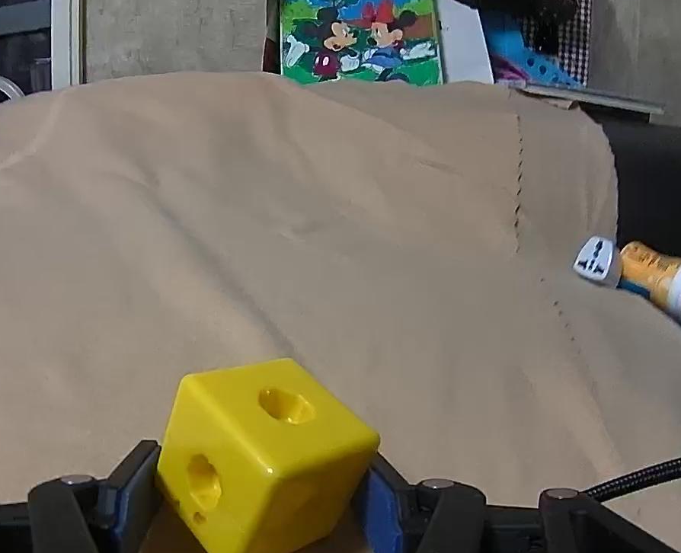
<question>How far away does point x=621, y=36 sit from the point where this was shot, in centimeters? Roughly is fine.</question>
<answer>77 centimeters</answer>
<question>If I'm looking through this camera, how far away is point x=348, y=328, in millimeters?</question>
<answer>246 millimeters</answer>
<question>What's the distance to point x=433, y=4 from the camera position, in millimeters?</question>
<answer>798 millimeters</answer>
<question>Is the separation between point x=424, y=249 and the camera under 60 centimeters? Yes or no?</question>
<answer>yes</answer>
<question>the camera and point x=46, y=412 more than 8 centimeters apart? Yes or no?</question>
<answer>yes</answer>
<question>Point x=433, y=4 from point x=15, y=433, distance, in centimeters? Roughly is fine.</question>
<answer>83 centimeters</answer>
